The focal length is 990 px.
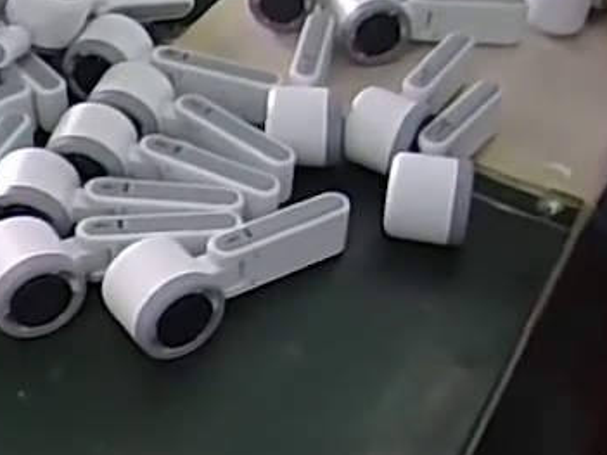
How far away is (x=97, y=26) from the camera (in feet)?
2.49

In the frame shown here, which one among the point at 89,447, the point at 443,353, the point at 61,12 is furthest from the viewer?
the point at 61,12

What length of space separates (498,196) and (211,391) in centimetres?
30.3

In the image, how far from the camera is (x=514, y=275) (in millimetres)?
739

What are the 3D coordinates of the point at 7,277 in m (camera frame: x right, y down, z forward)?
(-0.175, 0.030, 0.584)

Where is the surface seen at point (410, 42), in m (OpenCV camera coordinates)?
(0.090, -0.155, 0.825)

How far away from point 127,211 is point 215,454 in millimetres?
174

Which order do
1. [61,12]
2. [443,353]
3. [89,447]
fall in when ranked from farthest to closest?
1. [61,12]
2. [443,353]
3. [89,447]

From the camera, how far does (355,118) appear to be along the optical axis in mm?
706

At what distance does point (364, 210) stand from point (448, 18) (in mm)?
223

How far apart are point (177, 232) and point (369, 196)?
0.16 m

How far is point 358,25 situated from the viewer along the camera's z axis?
0.80 m

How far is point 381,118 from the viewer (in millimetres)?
700

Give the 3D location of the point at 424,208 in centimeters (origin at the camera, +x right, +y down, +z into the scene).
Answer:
(8.0, -1.3, 65.6)

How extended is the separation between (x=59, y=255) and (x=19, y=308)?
0.04 meters

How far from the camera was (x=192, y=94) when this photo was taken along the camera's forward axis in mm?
743

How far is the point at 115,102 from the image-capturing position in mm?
714

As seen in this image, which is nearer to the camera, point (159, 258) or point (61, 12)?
point (159, 258)

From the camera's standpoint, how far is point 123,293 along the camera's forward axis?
1.929 feet

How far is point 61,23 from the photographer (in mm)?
752

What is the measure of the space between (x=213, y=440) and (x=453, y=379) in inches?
5.92

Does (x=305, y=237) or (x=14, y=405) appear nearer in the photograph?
(x=14, y=405)

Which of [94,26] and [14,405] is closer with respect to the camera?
[14,405]
